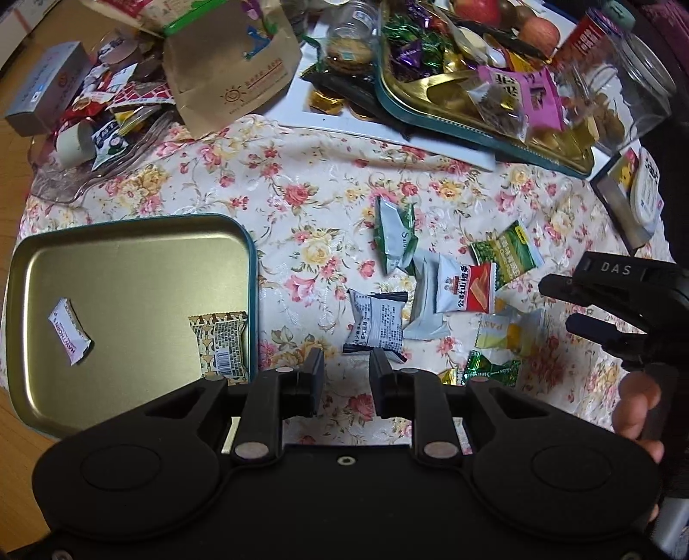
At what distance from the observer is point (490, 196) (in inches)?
11.93

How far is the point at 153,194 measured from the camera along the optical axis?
26.0cm

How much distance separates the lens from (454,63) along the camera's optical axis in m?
0.258

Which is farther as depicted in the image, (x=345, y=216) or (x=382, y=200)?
(x=345, y=216)

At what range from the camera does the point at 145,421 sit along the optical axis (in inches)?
2.44

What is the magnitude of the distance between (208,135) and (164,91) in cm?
7.2

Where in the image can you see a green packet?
(506,254)

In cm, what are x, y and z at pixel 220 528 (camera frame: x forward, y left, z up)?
(3.9, 2.1, -4.2)

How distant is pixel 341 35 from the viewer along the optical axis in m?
0.280

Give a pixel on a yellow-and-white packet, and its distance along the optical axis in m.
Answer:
(504, 334), 0.269 m

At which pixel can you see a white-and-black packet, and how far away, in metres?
(379, 323), 0.250 metres

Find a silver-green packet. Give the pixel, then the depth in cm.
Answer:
(394, 234), 25.0 cm

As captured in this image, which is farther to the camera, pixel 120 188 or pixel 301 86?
pixel 301 86

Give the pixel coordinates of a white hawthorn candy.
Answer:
(71, 331)

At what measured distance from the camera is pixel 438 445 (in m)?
0.062

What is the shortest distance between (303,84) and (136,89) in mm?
186

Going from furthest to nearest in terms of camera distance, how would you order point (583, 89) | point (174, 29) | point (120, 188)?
point (583, 89)
point (120, 188)
point (174, 29)

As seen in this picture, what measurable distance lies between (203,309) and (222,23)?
0.262 meters

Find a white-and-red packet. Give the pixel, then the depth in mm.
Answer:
(467,288), 263 mm

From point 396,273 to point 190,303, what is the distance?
184 millimetres

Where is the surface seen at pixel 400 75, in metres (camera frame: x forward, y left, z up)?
(0.245, -0.047, 0.185)

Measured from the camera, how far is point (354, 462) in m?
0.059

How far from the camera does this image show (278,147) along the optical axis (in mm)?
265
